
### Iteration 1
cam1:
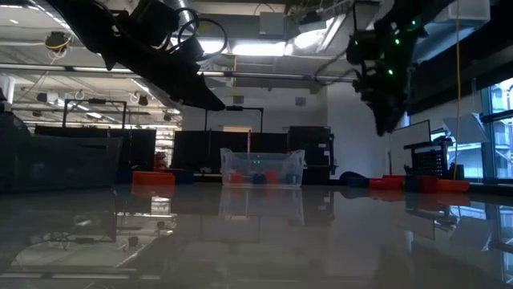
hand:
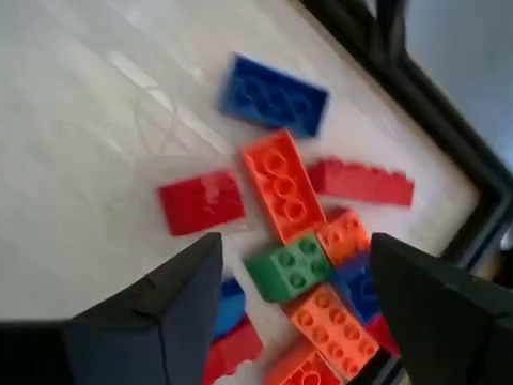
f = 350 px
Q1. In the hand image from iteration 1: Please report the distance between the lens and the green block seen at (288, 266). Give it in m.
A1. 0.215


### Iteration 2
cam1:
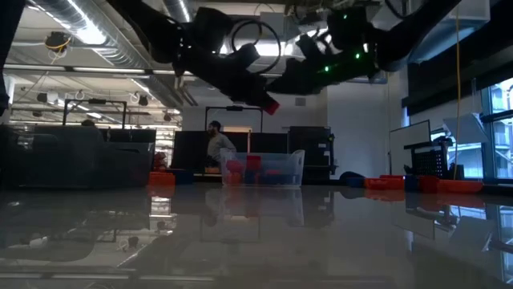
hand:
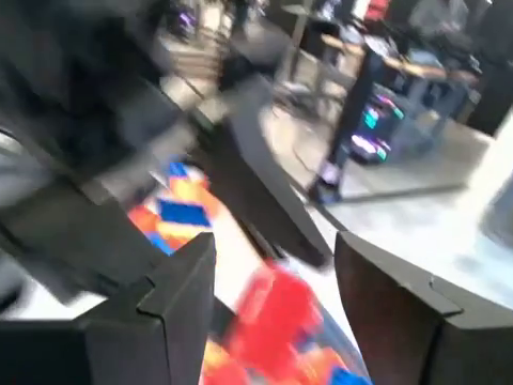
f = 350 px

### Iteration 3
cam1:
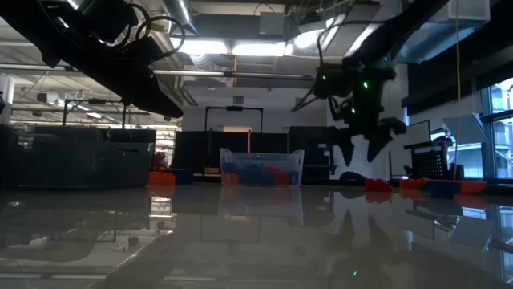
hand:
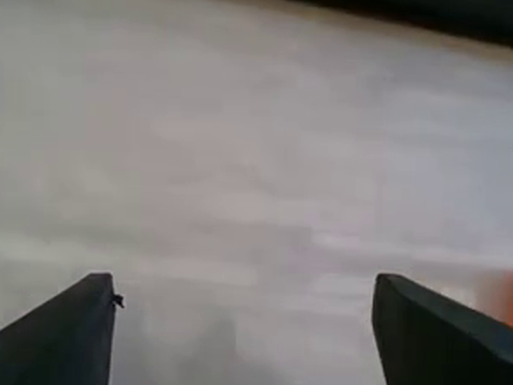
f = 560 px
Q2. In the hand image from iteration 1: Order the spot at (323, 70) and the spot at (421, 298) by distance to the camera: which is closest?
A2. spot at (421, 298)

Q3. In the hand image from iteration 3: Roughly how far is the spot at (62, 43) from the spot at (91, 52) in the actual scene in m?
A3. 0.009

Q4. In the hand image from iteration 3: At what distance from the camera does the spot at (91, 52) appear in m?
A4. 0.173

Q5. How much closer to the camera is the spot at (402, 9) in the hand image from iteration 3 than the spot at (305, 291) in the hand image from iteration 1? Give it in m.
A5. 0.031

